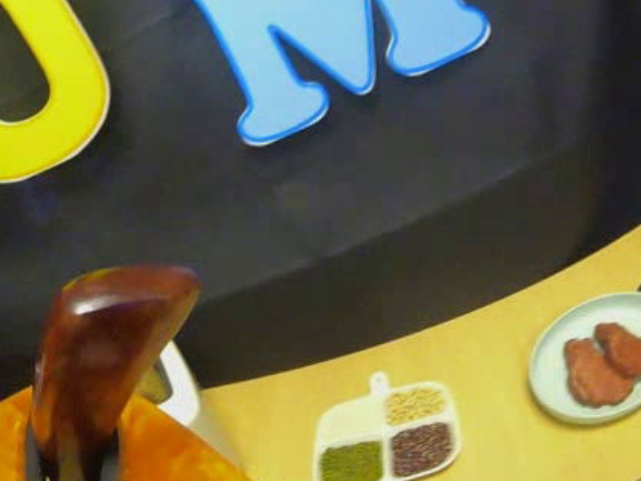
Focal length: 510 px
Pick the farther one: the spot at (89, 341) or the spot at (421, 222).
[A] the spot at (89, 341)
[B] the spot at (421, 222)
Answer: B
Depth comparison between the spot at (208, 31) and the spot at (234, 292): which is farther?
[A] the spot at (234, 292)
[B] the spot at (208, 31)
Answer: A
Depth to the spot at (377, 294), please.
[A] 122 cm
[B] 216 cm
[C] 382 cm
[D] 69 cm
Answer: D
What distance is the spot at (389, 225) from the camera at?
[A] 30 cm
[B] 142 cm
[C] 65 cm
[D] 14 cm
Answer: C
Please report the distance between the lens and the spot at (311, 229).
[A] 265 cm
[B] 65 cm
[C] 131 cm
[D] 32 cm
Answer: B
